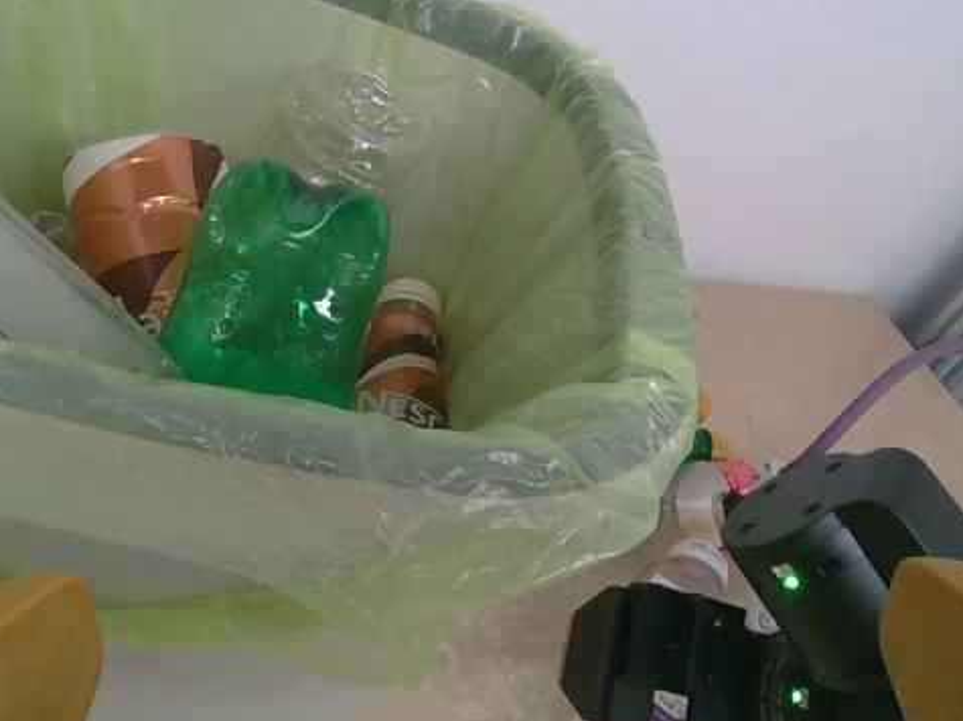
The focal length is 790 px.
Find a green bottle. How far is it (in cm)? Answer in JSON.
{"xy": [274, 302], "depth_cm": 25.3}
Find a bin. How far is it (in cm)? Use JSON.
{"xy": [31, 13], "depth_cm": 29.4}
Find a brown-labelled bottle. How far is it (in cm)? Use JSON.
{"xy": [400, 383], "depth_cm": 32.0}
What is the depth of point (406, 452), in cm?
14.5
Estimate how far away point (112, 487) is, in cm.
13.2
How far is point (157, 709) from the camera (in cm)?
25.0
